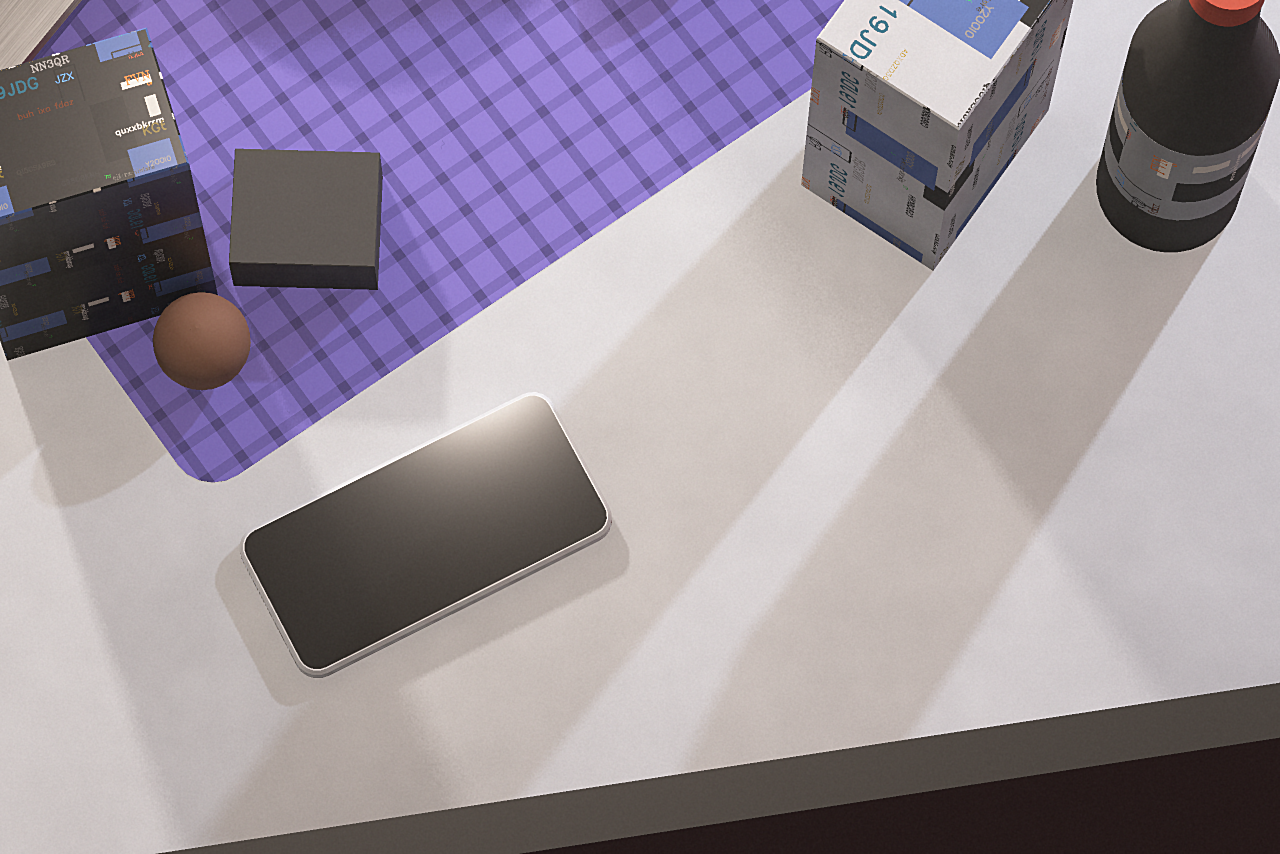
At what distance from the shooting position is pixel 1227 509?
2.13 m

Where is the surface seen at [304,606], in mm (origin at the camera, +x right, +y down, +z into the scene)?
(-135, 72, 2106)

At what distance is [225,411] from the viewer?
213.9 centimetres

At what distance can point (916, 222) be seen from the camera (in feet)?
6.96

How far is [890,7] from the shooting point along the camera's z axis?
6.613 feet

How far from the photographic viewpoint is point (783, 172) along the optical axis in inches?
85.51

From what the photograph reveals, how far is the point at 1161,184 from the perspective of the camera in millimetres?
2090

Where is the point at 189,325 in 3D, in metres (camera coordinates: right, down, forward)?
(-0.182, -0.041, 2.108)

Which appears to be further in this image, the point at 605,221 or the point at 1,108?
the point at 605,221

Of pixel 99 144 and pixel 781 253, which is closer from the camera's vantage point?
pixel 99 144

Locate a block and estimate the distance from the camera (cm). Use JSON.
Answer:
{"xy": [306, 219], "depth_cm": 213.3}

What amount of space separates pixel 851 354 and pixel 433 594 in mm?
201

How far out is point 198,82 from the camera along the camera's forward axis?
2.18 metres

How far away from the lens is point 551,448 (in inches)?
83.72

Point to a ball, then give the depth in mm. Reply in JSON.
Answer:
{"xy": [201, 341], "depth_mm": 2107}

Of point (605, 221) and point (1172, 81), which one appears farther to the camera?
point (605, 221)

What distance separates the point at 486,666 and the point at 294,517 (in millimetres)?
99

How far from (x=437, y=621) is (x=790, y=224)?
0.22 meters

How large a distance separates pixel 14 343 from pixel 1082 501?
1.446 feet
